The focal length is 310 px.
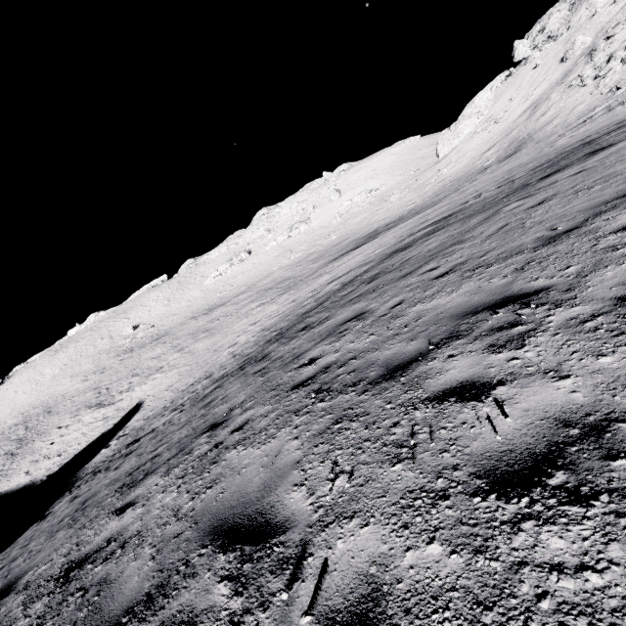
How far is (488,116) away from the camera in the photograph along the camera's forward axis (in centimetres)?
5075

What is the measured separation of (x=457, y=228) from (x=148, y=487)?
12374 mm

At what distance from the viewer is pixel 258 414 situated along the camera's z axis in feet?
18.3

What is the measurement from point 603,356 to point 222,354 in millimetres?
25630

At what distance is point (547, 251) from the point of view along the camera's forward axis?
5.16 metres

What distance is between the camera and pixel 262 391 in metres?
6.82

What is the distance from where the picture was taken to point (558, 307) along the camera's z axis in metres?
3.50

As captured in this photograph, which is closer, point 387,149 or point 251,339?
point 251,339

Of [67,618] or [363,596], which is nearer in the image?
[363,596]

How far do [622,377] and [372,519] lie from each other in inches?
82.7

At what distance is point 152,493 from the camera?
5.23 m

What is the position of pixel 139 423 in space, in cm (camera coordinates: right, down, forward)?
(-1312, 832, 2366)

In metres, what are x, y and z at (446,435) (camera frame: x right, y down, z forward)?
(1.11, 1.02, 2.61)

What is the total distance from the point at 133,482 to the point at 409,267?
31.2 feet

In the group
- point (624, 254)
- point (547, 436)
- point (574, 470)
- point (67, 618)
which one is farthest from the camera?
point (624, 254)

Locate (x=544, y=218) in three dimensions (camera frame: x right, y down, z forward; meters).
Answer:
(5.32, -2.17, 7.20)

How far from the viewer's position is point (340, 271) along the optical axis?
868 inches

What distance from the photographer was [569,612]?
1.33m

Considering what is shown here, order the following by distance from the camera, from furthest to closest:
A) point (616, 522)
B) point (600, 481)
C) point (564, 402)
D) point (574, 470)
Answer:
point (564, 402)
point (574, 470)
point (600, 481)
point (616, 522)

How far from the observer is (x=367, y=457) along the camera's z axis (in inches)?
112

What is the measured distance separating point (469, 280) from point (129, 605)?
6398 millimetres

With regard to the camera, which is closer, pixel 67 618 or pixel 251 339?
pixel 67 618

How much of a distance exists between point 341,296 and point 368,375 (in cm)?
904
